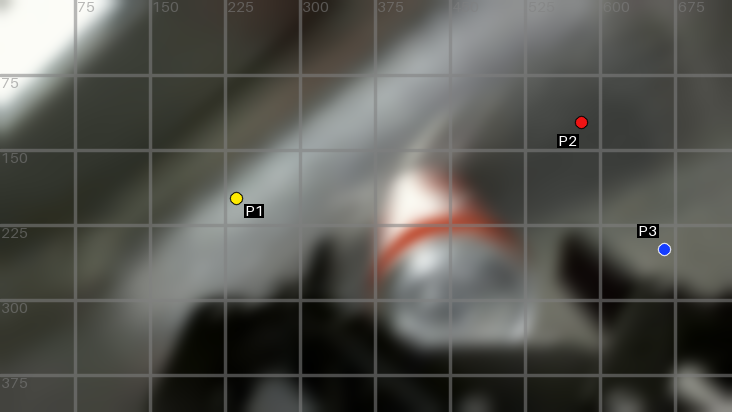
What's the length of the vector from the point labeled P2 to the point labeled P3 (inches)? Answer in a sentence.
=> Measured in 3D, the distance from the point labeled P2 to the point labeled P3 is 3.6 inches.
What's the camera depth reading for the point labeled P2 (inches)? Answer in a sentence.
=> From the viewpoint of this photo, the point labeled P2 is 8.9 inches away.
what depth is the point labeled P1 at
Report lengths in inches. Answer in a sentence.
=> Judging by eye, the point labeled P1 is 9.2 inches from the camera.
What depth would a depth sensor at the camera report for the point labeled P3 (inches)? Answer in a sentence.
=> Seen from the camera, the point labeled P3 lies at a depth of 9.6 inches.
